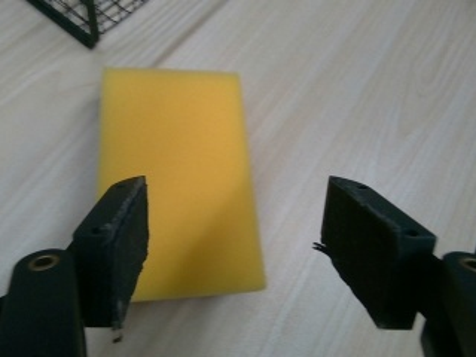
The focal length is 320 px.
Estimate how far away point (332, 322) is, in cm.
16.6
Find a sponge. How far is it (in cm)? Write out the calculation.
Pixel: (174, 139)
Opposite edges: (160, 71), (189, 297)
Size in pixels = √((189 - 160)² + (297 - 71)²) = 228 px
Physical size ≈ 10.7 cm
Depth = focal length × physical size / size in pixels = 320 × 10.7 / 228 = 15.0 cm
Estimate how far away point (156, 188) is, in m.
0.143
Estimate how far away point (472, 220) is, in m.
0.200
